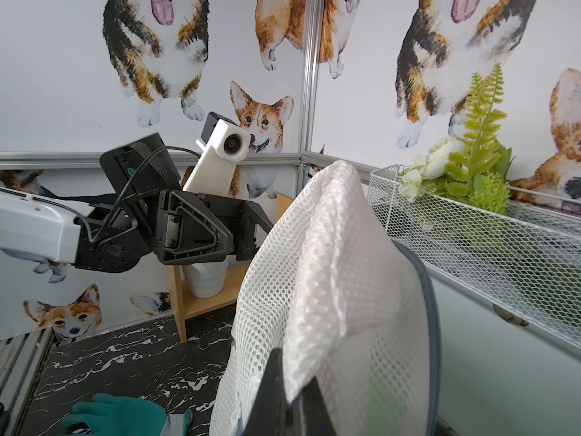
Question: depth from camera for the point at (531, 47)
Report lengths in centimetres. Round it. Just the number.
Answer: 35

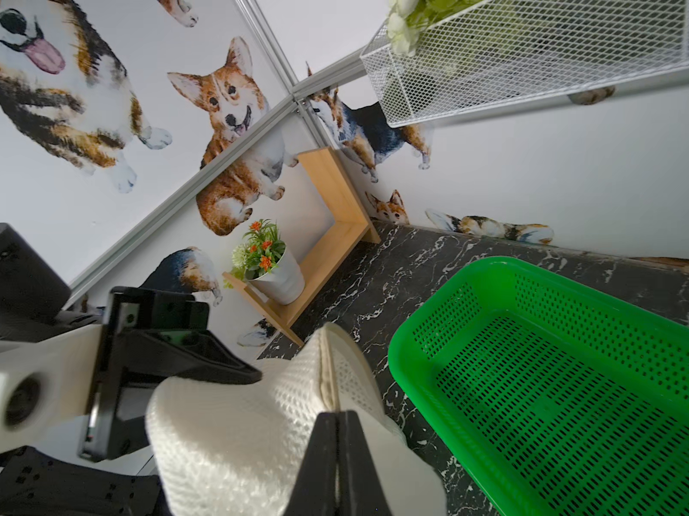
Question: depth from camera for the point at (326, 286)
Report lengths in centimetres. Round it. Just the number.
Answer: 85

